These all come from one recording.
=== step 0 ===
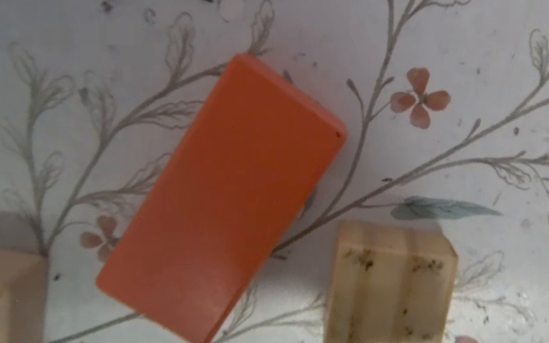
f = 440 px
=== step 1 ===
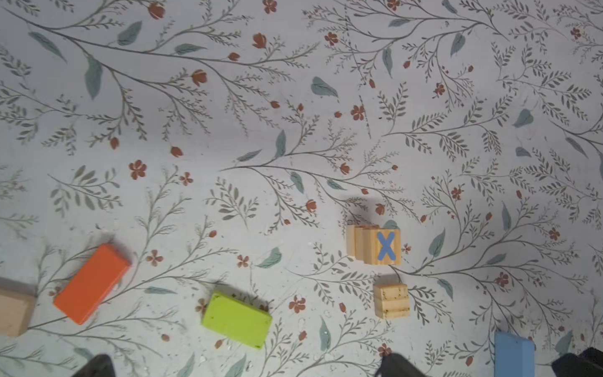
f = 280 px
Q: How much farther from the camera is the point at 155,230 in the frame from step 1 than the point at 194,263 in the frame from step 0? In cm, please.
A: 13.4 centimeters
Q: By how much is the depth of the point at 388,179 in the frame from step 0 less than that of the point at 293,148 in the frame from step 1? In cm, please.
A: 18.6 centimeters
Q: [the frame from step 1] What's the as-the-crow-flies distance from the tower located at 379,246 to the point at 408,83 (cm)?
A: about 18.9 centimeters
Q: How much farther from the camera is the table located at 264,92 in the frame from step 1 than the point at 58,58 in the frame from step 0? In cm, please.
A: 18.0 centimeters
